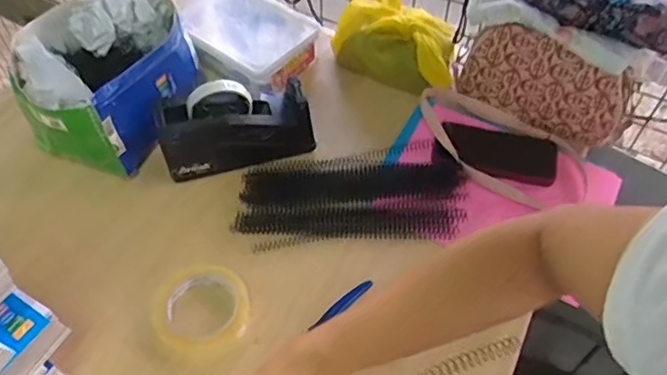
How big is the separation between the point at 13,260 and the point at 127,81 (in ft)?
0.83

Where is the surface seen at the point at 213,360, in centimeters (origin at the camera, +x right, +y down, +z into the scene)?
(-13.2, 18.9, 62.3)

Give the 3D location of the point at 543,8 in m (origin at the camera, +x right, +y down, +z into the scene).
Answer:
(0.274, -0.234, 0.742)

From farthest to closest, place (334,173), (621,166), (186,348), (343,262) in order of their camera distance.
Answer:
(621,166)
(334,173)
(343,262)
(186,348)

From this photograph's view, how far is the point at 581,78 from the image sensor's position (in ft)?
2.49

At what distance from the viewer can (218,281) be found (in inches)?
26.80

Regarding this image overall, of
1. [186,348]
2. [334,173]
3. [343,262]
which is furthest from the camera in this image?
[334,173]

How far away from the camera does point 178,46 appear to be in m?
0.78

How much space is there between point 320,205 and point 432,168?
16.3cm

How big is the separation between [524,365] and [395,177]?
81.7cm

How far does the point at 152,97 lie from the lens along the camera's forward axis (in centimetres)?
74.8

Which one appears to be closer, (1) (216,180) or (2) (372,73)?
(1) (216,180)

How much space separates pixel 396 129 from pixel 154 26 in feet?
1.32

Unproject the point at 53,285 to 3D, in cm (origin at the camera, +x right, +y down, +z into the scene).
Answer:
(-32.7, 11.5, 66.2)

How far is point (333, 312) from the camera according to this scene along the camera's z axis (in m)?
0.67

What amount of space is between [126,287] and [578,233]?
1.674ft

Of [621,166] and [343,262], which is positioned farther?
[621,166]

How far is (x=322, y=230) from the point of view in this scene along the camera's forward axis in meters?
0.73

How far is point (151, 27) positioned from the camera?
0.81m

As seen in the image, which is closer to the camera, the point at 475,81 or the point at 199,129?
the point at 199,129

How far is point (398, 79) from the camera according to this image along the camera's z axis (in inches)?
34.39

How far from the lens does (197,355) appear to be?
0.63m

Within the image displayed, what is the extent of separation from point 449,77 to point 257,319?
1.459ft
